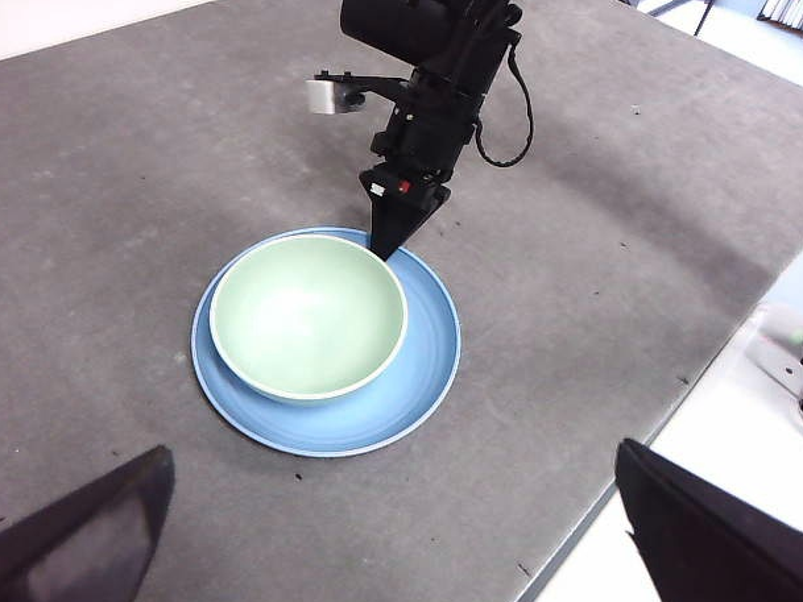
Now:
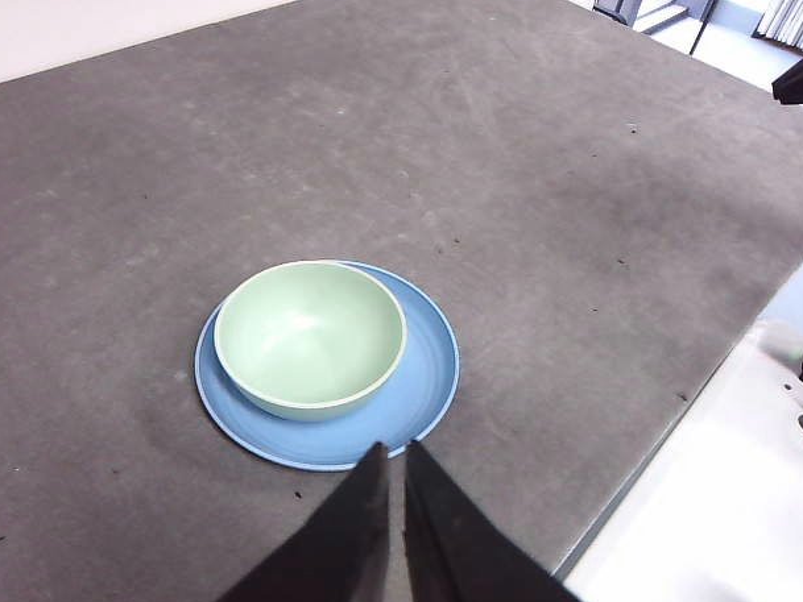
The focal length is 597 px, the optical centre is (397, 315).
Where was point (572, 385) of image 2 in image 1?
[573, 368]
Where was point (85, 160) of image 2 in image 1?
[82, 140]
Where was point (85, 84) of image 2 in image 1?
[81, 64]
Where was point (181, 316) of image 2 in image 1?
[180, 298]
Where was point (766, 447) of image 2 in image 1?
[767, 430]
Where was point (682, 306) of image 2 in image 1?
[684, 289]
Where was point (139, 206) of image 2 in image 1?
[137, 187]
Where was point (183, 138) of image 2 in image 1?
[182, 119]
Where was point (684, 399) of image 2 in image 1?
[686, 383]
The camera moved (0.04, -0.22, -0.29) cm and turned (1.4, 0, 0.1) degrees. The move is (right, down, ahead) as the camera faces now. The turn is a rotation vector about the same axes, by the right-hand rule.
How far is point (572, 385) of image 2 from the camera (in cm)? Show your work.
Same point in image 1: (573, 368)
Lens distortion: small
Without the rotation = (573, 368) rotated by (-1.4, 0, -0.1) degrees = (574, 382)
Shift in y = 382 - 385 = -3 px, too small to triangulate
Estimated depth ≈ 49.4 cm
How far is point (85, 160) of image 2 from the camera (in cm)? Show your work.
Same point in image 1: (82, 140)
Lens distortion: small
Without the rotation = (82, 140) rotated by (-1.4, 0, -0.1) degrees = (84, 156)
Shift in y = 156 - 160 = -4 px, too small to triangulate
Estimated depth ≈ 62.3 cm
